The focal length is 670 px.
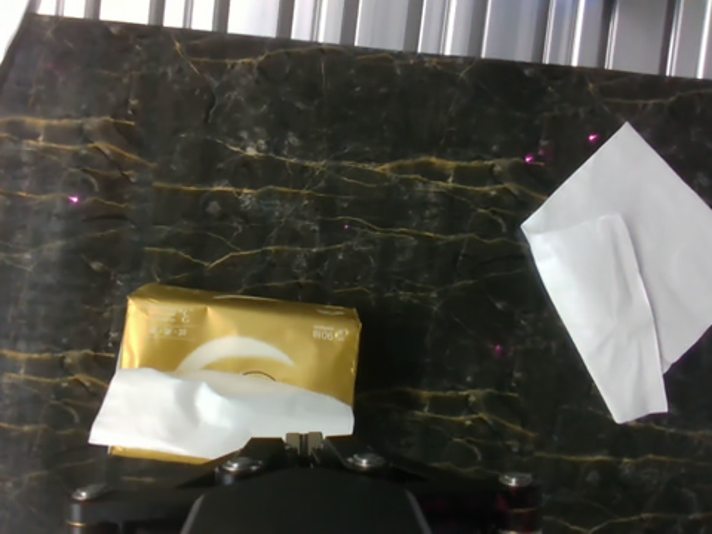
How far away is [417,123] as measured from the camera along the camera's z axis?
424 millimetres

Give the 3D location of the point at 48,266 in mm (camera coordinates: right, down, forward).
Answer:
(-194, 0, 414)

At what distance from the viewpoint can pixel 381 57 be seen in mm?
420

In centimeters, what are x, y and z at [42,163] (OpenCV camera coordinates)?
(-19.6, -6.5, 41.0)

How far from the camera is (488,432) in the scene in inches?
17.19

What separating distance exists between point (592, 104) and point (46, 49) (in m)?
0.342

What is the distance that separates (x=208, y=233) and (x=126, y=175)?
0.205ft

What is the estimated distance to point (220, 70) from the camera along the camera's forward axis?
16.30 inches

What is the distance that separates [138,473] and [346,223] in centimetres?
20.9

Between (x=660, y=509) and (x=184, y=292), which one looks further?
(x=660, y=509)

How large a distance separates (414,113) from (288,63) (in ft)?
0.279

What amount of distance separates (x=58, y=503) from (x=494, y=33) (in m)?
0.407

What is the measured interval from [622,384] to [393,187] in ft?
0.629

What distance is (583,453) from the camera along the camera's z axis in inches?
17.35

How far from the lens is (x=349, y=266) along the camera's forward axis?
426 millimetres

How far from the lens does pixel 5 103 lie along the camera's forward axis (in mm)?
406

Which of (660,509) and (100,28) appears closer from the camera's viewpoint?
(100,28)

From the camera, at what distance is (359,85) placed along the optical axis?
42.0 cm

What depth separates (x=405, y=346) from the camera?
430mm

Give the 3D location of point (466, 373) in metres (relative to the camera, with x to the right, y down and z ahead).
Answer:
(0.070, 0.068, 0.434)
